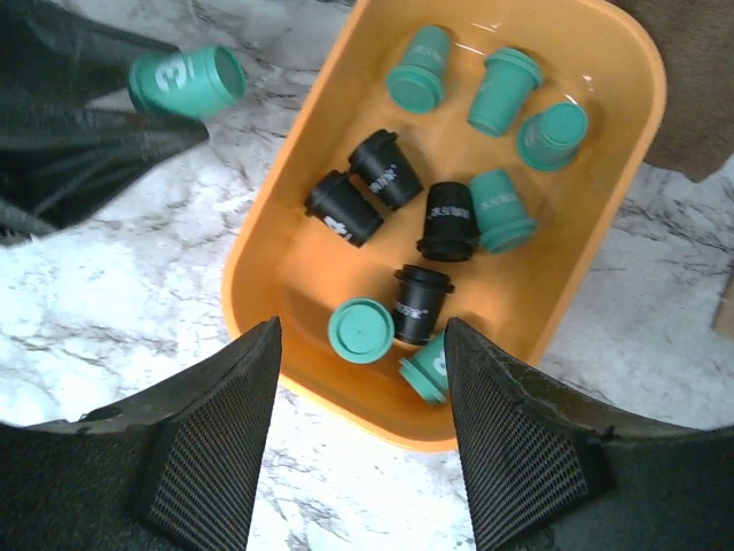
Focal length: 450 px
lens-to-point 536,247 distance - 276 millimeters
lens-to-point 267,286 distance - 273 millimeters
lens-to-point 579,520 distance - 61 millimeters
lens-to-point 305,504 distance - 294 millimeters
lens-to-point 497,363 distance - 103 millimeters
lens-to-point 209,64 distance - 191 millimeters
